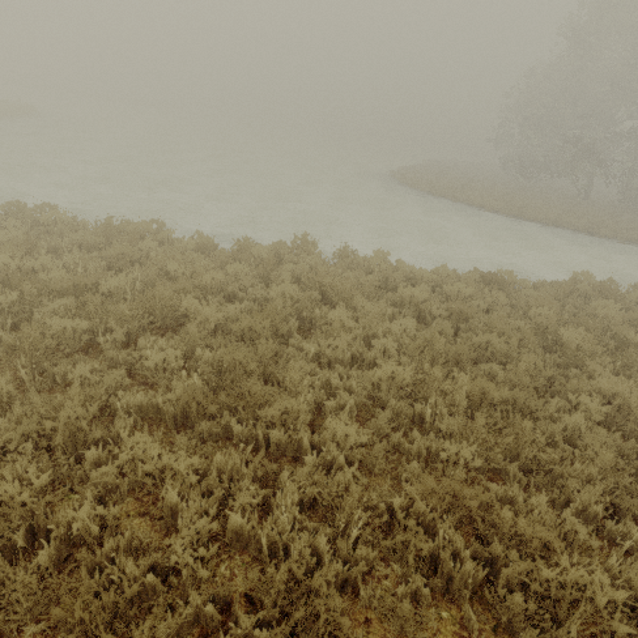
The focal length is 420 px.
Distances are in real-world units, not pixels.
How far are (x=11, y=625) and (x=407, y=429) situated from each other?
4.10m

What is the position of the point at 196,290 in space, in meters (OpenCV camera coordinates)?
(-2.15, -0.53, 7.65)

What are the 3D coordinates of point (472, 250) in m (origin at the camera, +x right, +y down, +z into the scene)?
(5.97, -2.69, 15.60)

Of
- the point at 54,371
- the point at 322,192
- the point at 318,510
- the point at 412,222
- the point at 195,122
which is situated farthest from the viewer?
the point at 195,122

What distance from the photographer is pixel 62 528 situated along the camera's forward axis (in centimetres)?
375

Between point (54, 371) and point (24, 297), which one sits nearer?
point (54, 371)

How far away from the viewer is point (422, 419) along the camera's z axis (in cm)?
579

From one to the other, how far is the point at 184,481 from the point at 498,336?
5.90 meters

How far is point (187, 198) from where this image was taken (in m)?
17.1

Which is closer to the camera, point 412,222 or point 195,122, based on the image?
point 412,222

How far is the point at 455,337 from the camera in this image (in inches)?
326

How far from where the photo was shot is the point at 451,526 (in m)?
4.00

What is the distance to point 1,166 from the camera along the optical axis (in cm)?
1712

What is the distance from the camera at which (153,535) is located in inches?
160

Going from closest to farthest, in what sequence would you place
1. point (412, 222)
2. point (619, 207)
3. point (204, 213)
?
1. point (204, 213)
2. point (412, 222)
3. point (619, 207)

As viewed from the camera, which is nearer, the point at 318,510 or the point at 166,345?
the point at 318,510

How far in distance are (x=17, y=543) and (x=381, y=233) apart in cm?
1435

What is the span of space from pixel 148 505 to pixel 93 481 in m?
0.55

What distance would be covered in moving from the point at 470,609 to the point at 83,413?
4.06 metres

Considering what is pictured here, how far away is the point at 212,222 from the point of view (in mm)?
14240

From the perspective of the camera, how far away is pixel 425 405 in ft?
19.7

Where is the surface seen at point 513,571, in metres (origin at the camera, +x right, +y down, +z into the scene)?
(1.70, 2.18, 3.70)
